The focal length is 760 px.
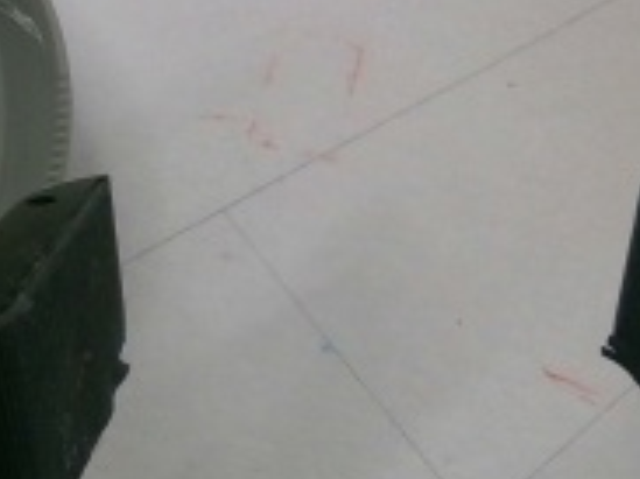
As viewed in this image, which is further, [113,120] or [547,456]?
[113,120]

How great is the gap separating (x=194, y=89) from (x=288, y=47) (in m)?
0.031

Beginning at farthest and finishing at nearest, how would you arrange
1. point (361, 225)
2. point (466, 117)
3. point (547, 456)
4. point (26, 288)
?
point (466, 117), point (361, 225), point (547, 456), point (26, 288)

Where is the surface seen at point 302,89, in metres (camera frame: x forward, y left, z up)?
(0.209, 0.005, 0.040)

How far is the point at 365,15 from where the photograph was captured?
22.7 cm

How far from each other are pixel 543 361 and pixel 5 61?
15.3cm

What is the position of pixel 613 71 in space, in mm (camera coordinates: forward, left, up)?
(231, -88, 50)

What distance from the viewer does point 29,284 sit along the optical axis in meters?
0.081

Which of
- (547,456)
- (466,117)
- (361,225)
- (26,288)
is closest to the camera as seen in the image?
(26,288)

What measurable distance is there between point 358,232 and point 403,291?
19 millimetres

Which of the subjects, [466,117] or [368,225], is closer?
[368,225]

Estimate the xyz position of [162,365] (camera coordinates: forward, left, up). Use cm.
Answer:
(16.2, 3.4, -2.7)

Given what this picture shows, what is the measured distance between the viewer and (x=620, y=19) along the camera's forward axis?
24.4 cm

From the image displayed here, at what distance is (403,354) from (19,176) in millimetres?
98

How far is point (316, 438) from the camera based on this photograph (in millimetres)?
159

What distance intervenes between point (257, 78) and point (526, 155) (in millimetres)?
76

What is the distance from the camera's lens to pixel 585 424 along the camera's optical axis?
169 millimetres

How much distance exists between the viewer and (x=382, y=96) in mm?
212

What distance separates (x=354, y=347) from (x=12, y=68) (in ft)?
0.366

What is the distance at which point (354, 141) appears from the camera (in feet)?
0.662

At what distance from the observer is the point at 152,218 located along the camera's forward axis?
7.13 inches

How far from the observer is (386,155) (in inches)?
7.92
